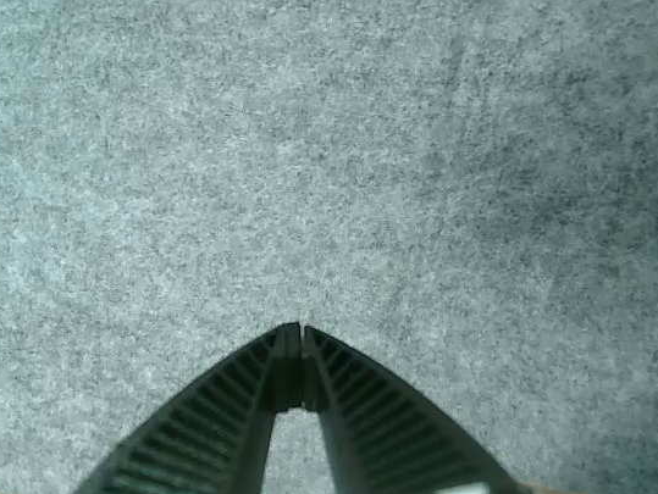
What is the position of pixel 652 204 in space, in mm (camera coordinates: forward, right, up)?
(197, 116, 15)

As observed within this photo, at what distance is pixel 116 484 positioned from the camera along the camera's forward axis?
0.269 ft

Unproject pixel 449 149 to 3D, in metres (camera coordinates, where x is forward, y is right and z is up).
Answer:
(0.210, 0.046, 0.037)

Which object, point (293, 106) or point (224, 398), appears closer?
point (224, 398)

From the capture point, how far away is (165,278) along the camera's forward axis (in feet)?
0.791

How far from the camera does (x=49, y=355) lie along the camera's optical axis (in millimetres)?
257

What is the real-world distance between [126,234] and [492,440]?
0.175m

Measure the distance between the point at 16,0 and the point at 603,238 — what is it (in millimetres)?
265

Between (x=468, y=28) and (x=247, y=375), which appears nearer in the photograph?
(x=247, y=375)

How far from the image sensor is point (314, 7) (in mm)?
217

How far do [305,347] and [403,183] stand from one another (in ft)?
0.354

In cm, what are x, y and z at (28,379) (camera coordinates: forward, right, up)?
(26.1, -14.1, -6.2)

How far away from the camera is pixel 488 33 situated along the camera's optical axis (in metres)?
0.204

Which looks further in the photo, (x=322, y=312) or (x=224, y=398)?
(x=322, y=312)

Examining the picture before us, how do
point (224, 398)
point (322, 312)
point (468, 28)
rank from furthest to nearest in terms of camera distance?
point (322, 312)
point (468, 28)
point (224, 398)

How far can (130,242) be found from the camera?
0.243 m

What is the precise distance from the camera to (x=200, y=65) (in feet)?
0.751

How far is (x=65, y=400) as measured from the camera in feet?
0.845

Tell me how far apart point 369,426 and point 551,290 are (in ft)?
0.446

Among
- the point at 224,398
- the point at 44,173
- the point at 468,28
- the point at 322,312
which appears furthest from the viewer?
the point at 44,173

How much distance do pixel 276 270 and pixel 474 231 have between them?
8.1 centimetres

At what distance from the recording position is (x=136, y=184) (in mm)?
240

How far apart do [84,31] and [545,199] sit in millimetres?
203
